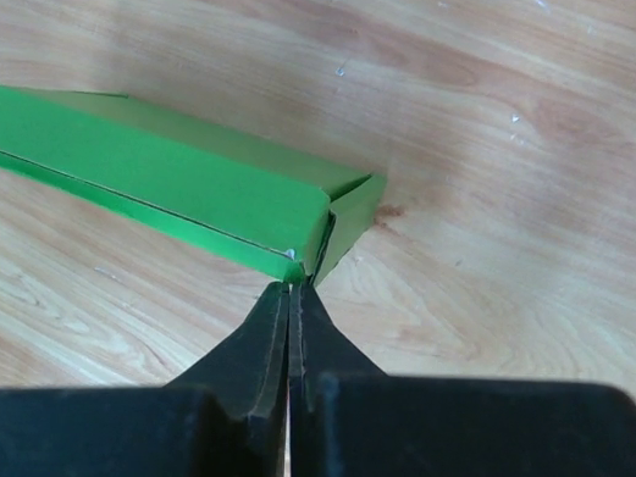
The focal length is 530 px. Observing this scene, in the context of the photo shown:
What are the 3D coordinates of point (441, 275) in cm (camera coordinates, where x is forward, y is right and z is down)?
(21.7, 5.0, 1.5)

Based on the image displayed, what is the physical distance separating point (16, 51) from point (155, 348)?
0.163 m

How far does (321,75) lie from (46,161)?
0.376ft

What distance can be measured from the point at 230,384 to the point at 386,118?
0.505ft

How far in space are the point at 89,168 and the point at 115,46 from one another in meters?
0.123

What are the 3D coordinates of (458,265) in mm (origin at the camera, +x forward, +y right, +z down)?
(214, 56, 11)

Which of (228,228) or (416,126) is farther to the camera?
(416,126)

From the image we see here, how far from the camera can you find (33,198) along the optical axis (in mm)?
265

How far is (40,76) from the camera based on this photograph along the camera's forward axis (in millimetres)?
247

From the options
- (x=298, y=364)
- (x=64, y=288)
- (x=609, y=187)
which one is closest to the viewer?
(x=298, y=364)

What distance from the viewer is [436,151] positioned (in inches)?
8.14

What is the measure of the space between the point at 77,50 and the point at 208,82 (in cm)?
7.0

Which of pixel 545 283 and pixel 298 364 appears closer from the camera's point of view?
pixel 298 364

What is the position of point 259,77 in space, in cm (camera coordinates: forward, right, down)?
(21.9, -2.5, -6.8)

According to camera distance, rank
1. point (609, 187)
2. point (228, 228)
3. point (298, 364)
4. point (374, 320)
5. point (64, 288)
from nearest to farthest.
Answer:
point (298, 364) → point (228, 228) → point (609, 187) → point (374, 320) → point (64, 288)

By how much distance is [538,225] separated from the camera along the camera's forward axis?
0.203 meters

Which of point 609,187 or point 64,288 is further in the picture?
point 64,288

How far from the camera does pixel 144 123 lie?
0.188 metres

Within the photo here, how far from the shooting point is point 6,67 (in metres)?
0.251

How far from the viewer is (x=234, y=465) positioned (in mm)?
51

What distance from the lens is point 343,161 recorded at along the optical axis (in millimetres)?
217

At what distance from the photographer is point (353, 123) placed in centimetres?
21.3

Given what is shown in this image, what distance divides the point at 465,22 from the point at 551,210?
7.7 centimetres
